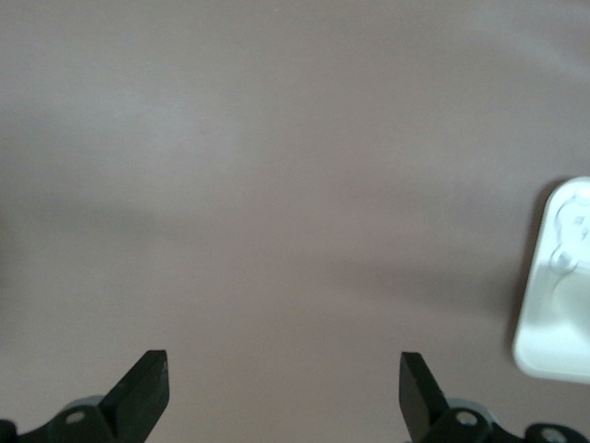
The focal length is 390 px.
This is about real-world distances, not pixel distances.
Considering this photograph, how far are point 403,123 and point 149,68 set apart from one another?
0.269 m

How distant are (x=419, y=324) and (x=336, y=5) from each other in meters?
0.351

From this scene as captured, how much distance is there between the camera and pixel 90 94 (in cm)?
41.5

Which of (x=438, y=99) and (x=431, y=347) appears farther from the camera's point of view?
(x=431, y=347)

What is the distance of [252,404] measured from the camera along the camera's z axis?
1.506ft

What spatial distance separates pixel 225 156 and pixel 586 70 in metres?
0.384

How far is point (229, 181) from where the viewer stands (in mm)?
423

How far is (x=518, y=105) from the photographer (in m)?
0.399

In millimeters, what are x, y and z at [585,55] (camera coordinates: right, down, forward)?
(297, -170, 389)

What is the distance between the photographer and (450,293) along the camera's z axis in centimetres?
43.2

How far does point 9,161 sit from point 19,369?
240mm

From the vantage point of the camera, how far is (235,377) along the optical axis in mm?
455

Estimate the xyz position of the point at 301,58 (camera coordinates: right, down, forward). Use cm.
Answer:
(0.7, -16.7, 40.1)

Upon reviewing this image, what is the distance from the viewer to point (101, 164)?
16.75 inches

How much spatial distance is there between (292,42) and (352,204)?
0.177 m

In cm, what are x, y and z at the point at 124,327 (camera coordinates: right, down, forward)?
(-19.4, 12.2, 45.2)

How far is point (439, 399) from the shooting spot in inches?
4.50

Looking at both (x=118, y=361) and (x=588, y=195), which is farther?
(x=118, y=361)

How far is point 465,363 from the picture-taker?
0.443 meters

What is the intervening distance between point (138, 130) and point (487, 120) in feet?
1.201

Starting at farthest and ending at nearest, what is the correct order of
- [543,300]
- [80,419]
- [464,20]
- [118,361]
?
1. [118,361]
2. [543,300]
3. [464,20]
4. [80,419]

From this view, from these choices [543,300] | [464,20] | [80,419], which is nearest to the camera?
[80,419]
